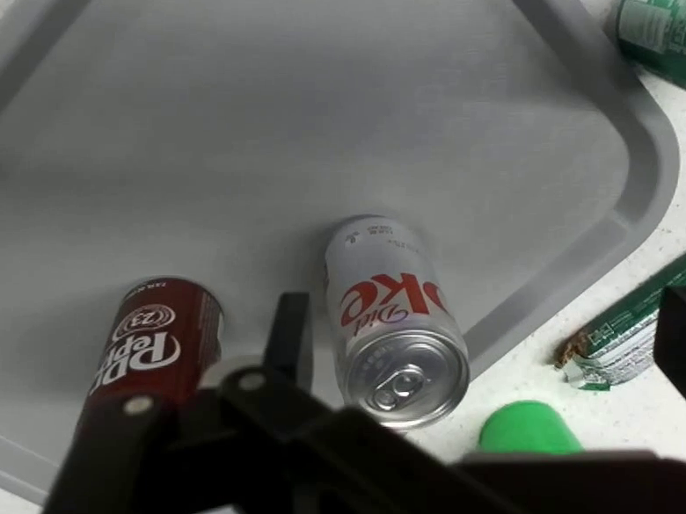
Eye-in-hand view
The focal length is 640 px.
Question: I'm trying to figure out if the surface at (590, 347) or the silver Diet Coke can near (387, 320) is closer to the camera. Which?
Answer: The silver Diet Coke can near (387, 320).

